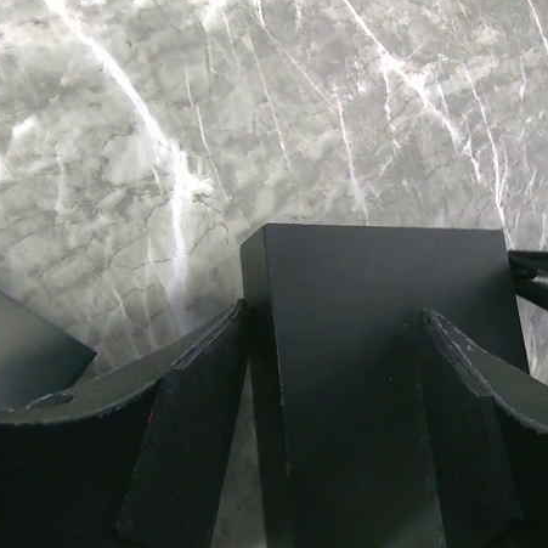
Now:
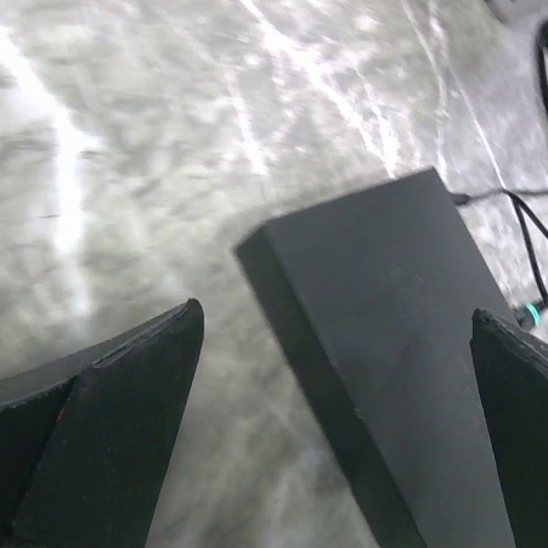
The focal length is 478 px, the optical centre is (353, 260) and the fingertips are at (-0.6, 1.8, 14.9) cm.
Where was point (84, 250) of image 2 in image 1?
[190, 294]
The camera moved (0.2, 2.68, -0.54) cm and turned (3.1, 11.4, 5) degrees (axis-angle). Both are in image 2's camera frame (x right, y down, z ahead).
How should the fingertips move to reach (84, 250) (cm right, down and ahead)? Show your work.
In image 1: (190, 294)
Lens distortion: small
Without the rotation = (190, 294) rotated by (-3.1, -11.4, -5) degrees = (78, 345)
Disparity in y = 345 - 250 = 95 px
Pixels from centre = 345 - 260 = 85 px
Depth = (focal length * move down - pixels from centre * move ahead) / disparity = (478 * 2.68 - 85 * (-0.54)) / 95 = (1281.04 - (-45.9)) / 95 = 1326.94 / 95 = 14.0 cm
Right of the camera = (x - centre x) * depth / focal length = (84 - 353) * 14.0 / 478 = -7.9 cm
Down from the camera = (y - centre y) * depth / focal length = (250 - 260) * 14.0 / 478 = -0.3 cm
From the fingertips = (right, down, depth) - fingertips = (-7.9, -0.3, 14.0) - (-0.6, 1.8, 14.9) = (-7.3, -2.1, -0.9) cm
Would closing now pinch that exact spot? no
